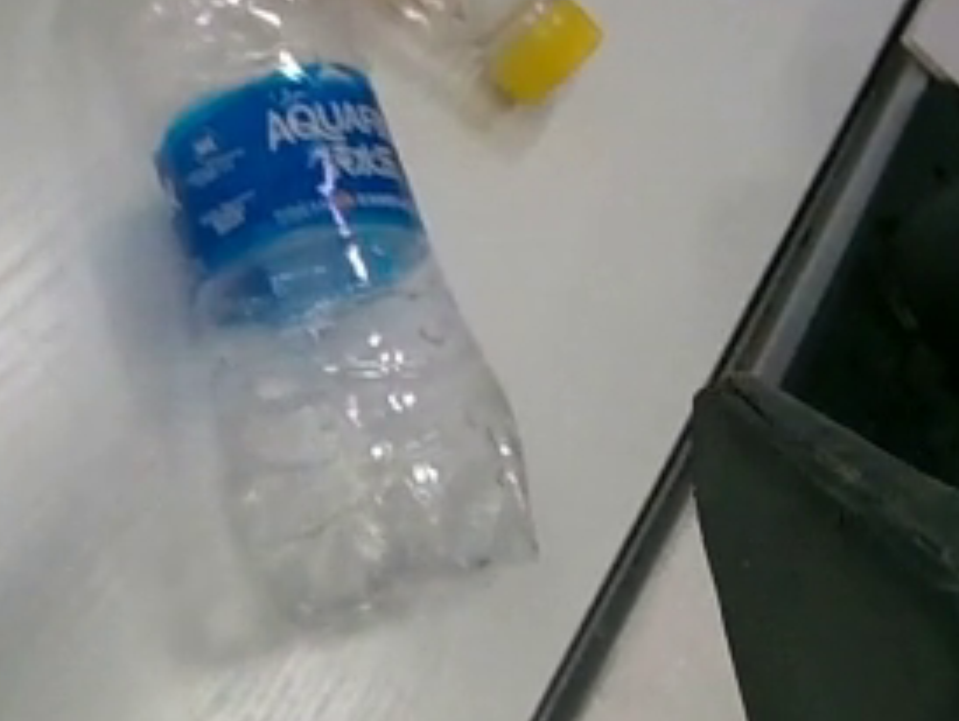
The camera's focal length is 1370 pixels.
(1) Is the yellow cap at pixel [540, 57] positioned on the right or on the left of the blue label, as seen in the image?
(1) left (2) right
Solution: 2
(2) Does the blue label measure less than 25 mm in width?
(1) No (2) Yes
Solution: 1
